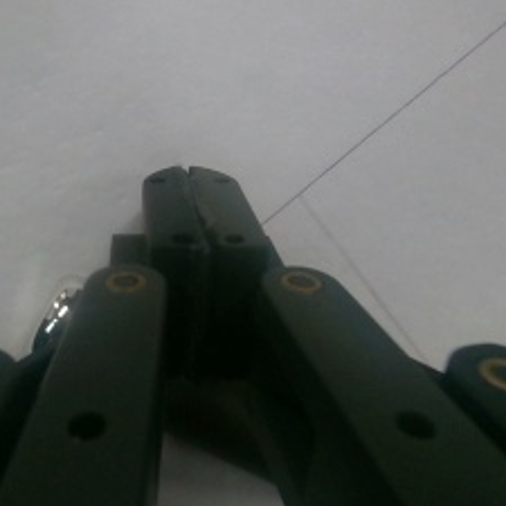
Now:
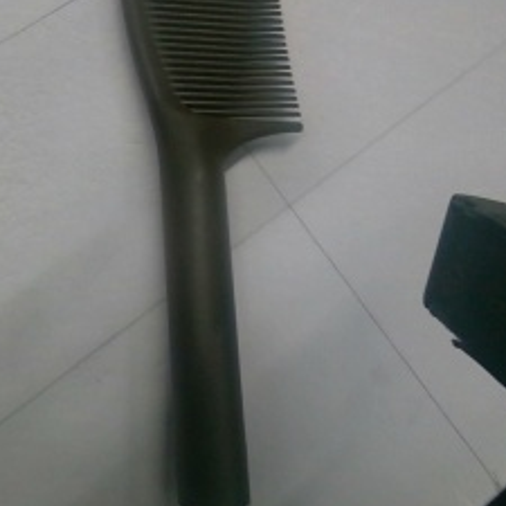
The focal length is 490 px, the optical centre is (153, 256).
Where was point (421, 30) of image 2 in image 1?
out of view
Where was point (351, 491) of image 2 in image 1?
out of view
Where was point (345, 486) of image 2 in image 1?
out of view
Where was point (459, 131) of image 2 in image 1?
out of view
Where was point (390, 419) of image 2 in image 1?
out of view
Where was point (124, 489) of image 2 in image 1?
out of view
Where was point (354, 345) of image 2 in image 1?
out of view
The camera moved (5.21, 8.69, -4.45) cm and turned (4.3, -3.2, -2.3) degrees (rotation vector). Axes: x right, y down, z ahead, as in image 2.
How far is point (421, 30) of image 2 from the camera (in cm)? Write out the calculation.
In image 1: out of view, so can't triangulate
Depth by eye ~ 16.5 cm
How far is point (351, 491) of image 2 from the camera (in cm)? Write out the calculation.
In image 1: out of view, so can't triangulate
Depth by eye ~ 14.5 cm
